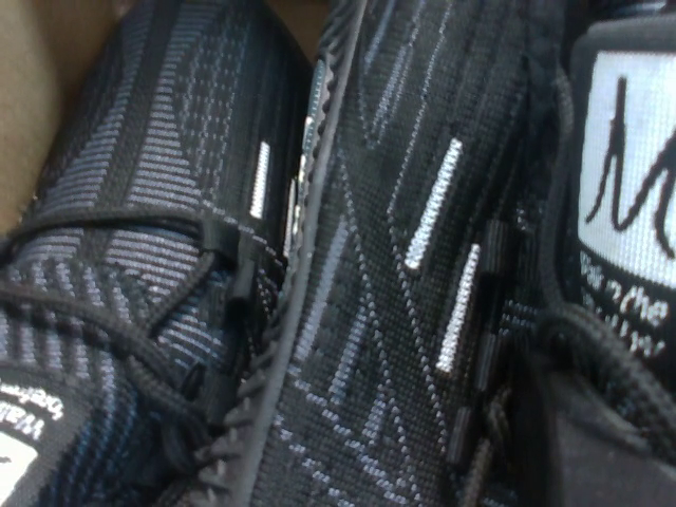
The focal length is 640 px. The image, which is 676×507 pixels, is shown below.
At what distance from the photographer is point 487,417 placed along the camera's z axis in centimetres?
11.8

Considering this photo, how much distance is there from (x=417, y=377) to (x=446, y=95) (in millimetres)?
57

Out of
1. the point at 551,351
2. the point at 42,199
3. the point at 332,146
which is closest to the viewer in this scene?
the point at 551,351

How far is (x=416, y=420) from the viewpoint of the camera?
118mm

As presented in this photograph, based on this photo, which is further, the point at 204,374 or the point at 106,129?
the point at 106,129

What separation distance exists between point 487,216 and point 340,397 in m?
0.046

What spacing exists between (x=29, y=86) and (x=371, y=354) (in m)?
0.159

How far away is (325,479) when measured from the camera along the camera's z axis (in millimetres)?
112

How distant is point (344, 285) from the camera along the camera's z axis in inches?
4.71

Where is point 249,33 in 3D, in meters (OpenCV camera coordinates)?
(-0.025, -0.071, 0.194)

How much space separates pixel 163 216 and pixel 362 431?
0.073 meters

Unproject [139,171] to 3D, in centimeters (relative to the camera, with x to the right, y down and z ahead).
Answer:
(-5.0, -2.5, 16.6)

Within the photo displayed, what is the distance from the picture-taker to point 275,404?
0.374ft

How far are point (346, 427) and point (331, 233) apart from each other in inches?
1.41

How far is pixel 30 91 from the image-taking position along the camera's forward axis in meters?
0.211

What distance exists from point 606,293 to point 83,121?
155 mm

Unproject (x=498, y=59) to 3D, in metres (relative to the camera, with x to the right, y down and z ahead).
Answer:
(0.034, -0.043, 0.133)

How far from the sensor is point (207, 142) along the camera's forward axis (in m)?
0.171

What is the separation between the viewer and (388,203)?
0.124 meters

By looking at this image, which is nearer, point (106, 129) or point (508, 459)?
point (508, 459)

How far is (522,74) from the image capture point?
132 mm

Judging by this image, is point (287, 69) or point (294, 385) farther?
point (287, 69)

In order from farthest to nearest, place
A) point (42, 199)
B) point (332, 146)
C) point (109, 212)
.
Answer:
point (42, 199) → point (109, 212) → point (332, 146)
